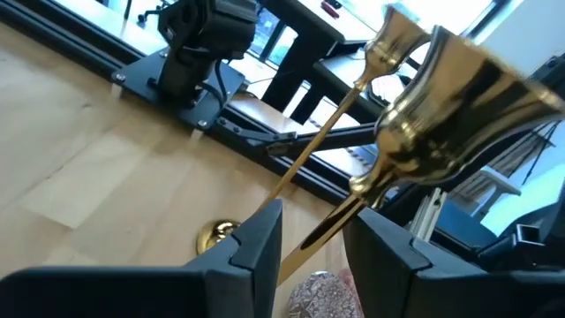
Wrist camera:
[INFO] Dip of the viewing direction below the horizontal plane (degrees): 33°
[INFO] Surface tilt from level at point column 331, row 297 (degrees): 3°
